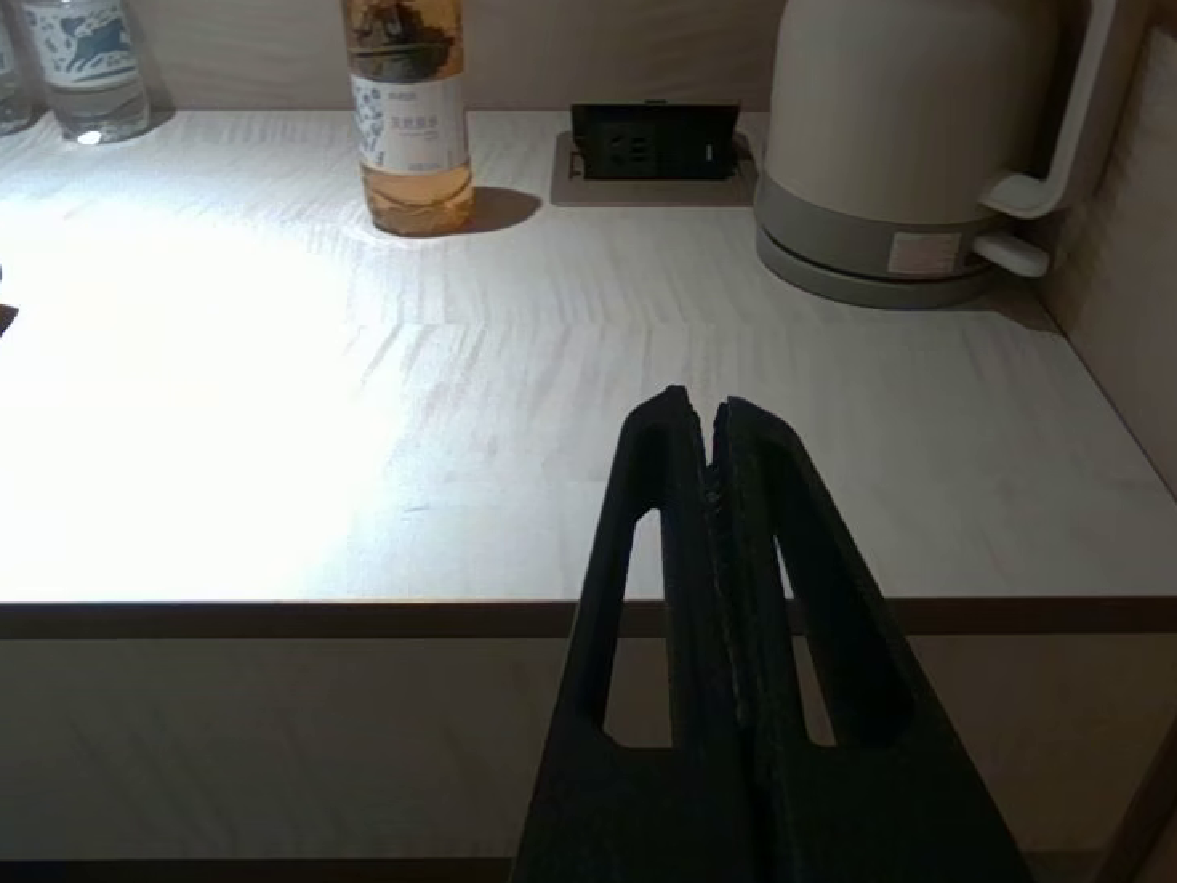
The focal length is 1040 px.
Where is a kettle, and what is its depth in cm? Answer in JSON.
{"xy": [918, 28], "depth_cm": 47.4}
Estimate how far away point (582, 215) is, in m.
0.639
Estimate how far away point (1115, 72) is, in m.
0.448
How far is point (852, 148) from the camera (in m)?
0.514
